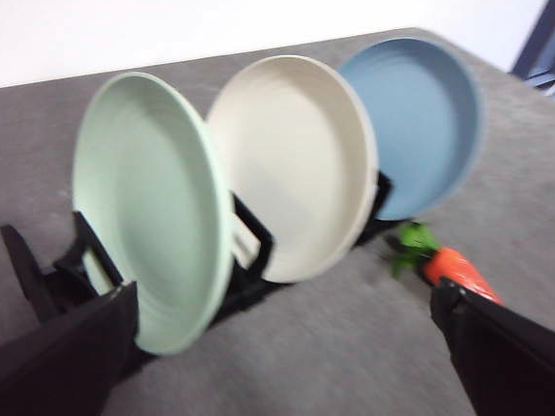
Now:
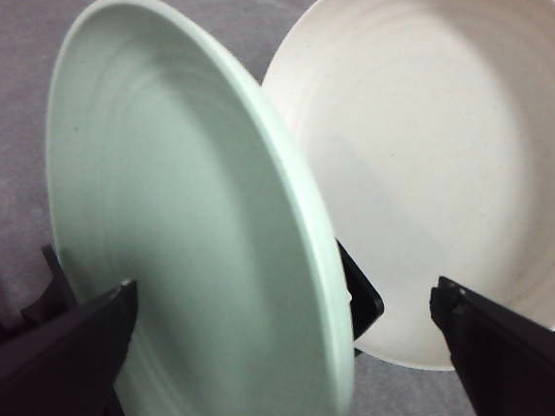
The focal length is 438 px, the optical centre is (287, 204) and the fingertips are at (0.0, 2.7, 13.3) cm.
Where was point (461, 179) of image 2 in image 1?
[315, 173]
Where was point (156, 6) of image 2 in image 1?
[148, 76]
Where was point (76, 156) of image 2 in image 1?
[94, 165]
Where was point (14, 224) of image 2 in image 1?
[40, 224]
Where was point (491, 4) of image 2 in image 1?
[317, 80]
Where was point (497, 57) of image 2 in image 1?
[324, 107]
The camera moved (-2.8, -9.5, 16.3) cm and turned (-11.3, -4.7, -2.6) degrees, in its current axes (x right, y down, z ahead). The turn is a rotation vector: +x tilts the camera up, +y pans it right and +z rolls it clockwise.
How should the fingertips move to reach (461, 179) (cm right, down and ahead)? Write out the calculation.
Same point in image 1: (315, 173)
Lens distortion: small
Without the rotation = (315, 173) rotated by (11.3, 4.7, 2.6) degrees = (357, 85)
Disparity in x = 357 - 461 = -104 px
Pixels from centre = 357 - 287 = 70 px
Depth = (focal length × move right - pixels from centre × move ahead) / disparity = (438 × (-2.8) - 70 × 16.3) / (-104) = (-1226.4 - 1141) / (-104) = -2367.4 / (-104) = 22.8 cm
Right of the camera = (x - centre x) × depth / focal length = (461 - 287) × 22.8 / 438 = 9.1 cm
Down from the camera = (y - centre y) × depth / focal length = (179 - 204) × 22.8 / 438 = -1.3 cm
Offset = (right, down, depth) - fingertips = (9.1, -1.3, 22.8) - (0.0, 2.7, 13.3) = (9.1, -4.0, 9.5) cm
Between the fingers? no
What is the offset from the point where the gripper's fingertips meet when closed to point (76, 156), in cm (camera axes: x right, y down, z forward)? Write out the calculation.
Same point in image 1: (94, 165)
Lens distortion: small
Without the rotation = (94, 165) rotated by (11.3, 4.7, 2.6) degrees = (133, 70)
Disparity in y = 70 - 156 = -86 px
Pixels from centre = 70 - 204 = -134 px
Depth = (focal length × move down - pixels from centre × move ahead) / disparity = (438 × (-9.5) - (-134) × 16.3) / (-86) = (-4161 - (-2184.2)) / (-86) = -1976.8 / (-86) = 23.0 cm
Right of the camera = (x - centre x) × depth / focal length = (76 - 287) × 23.0 / 438 = -11.1 cm
Down from the camera = (y - centre y) × depth / focal length = (156 - 204) × 23.0 / 438 = -2.5 cm
Offset = (right, down, depth) - fingertips = (-11.1, -2.5, 23.0) - (0.0, 2.7, 13.3) = (-11.1, -5.2, 9.7) cm
Between the fingers? no
